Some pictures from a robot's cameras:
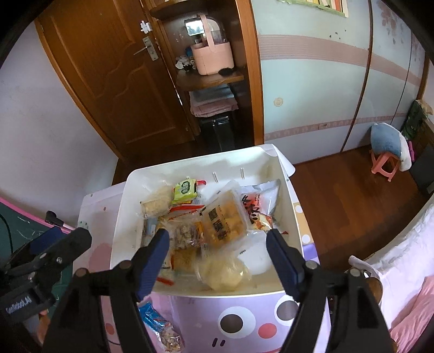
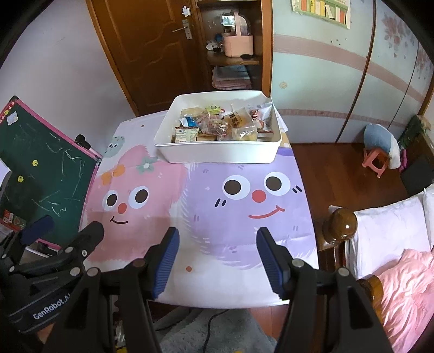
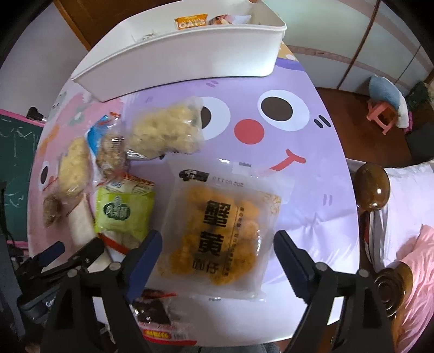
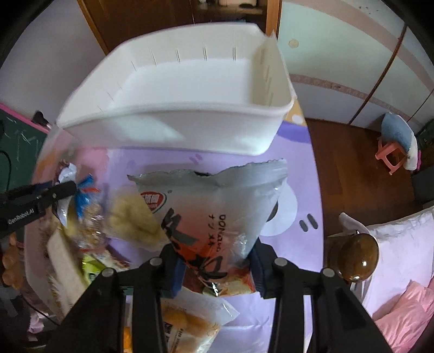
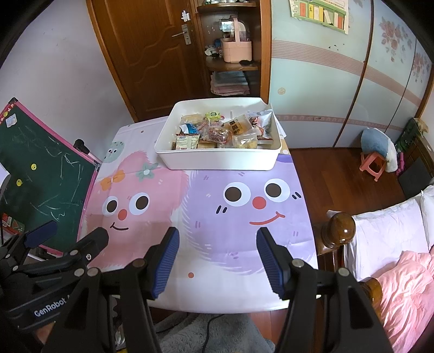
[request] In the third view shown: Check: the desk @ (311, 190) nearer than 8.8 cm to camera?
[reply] no
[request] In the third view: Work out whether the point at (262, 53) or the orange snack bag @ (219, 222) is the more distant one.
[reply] the point at (262, 53)
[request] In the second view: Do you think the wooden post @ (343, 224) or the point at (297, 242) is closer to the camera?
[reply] the point at (297, 242)
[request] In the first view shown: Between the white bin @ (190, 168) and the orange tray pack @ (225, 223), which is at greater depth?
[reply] the white bin
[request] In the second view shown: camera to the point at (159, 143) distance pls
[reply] 41.6 cm
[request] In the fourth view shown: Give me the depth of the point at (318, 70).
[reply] 59.3 cm
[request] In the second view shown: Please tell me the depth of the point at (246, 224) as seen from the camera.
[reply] 34.9 cm
